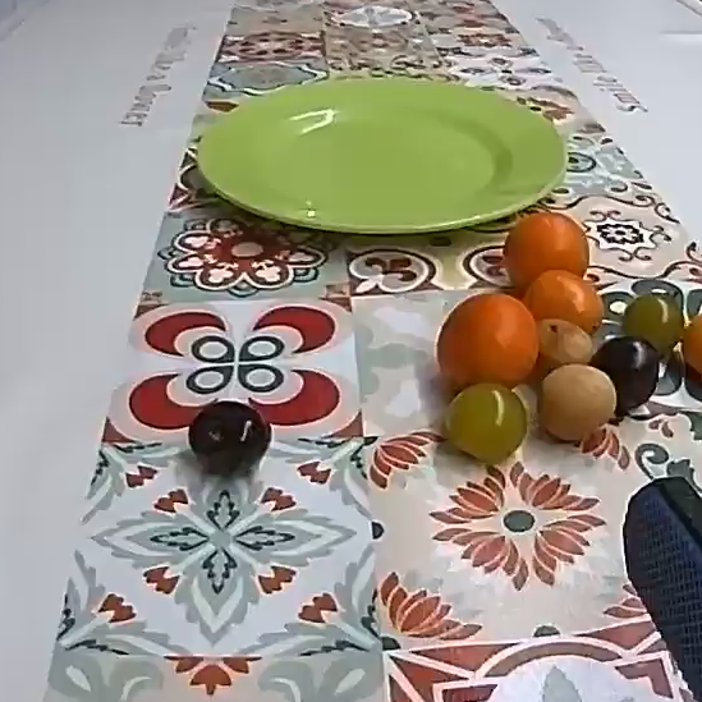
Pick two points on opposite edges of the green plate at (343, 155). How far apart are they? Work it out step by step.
True size ≈ 21.7 cm
Edge pixels: (197, 156), (564, 156)
Apparent size = 564 - 197 = 367 px
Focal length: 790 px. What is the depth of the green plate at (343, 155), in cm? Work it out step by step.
Depth = focal length × true size / apparent size = 790 × 21.7 / 367 = 46.7 cm
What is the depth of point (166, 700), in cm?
19.7
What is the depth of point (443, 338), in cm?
30.0
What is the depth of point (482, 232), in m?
0.41
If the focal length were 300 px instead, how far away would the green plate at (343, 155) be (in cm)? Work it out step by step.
Depth = focal length × true size / apparent size = 300 × 21.7 / 367 = 17.7 cm
